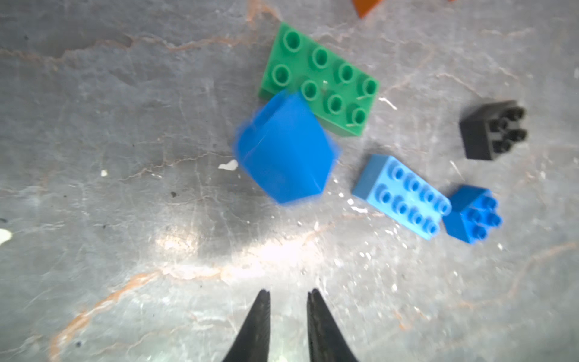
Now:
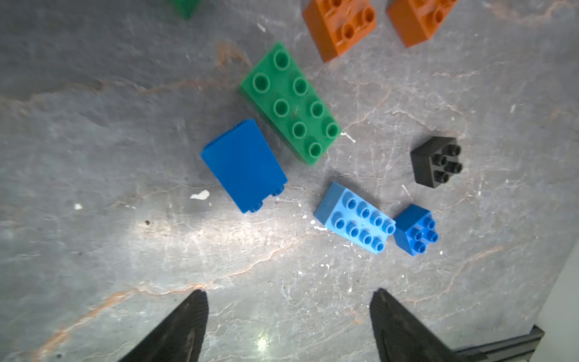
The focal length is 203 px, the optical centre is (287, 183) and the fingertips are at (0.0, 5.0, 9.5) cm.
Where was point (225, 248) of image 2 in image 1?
[254, 228]
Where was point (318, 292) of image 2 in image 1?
[358, 287]
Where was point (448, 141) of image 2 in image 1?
[506, 105]
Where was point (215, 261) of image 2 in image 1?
[244, 243]
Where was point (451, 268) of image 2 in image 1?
[513, 267]
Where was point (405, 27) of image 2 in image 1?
out of view
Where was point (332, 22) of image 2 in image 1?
out of view
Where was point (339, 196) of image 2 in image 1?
[383, 166]
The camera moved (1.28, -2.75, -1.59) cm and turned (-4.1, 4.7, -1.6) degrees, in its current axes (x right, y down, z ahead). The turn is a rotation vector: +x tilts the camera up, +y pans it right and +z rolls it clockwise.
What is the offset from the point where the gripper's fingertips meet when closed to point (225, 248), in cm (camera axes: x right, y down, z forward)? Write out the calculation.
In image 1: (254, 228)
Lens distortion: small
With the camera's turn undone = (254, 228) rotated by (4.1, -4.7, 1.6) degrees = (236, 212)
Shift in y = 212 - 248 = -36 px
Pixels from centre = 212 - 183 = 29 px
Depth = (focal length * move down - pixels from centre * move ahead) / shift = (203 * (-2.75) - 29 * (-1.59)) / (-36) = (-558.25 - (-46.11)) / (-36) = -512.14 / (-36) = 14.2 cm
Right of the camera: about -4.3 cm
Down from the camera: about 4.3 cm
From the fingertips = (right, down, depth) - fingertips = (-4.3, 4.3, 14.2) - (0.0, 5.0, 9.5) = (-4.3, -0.7, 4.7) cm
Would closing now pinch that exact spot? no
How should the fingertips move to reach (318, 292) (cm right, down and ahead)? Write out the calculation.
In image 1: (358, 287)
Lens distortion: small
With the camera's turn undone = (358, 287) rotated by (4.1, -4.7, 1.6) degrees = (335, 269)
Shift in y = 269 - 292 = -23 px
Pixels from centre = 269 - 183 = 86 px
Depth = (focal length * move down - pixels from centre * move ahead) / shift = (203 * (-2.75) - 86 * (-1.59)) / (-23) = (-558.25 - (-136.74)) / (-23) = -421.51 / (-23) = 18.3 cm
Right of the camera: about 2.8 cm
Down from the camera: about 9.3 cm
From the fingertips = (right, down, depth) - fingertips = (2.8, 9.3, 18.3) - (0.0, 5.0, 9.5) = (2.8, 4.3, 8.8) cm
Would closing now pinch that exact spot? no
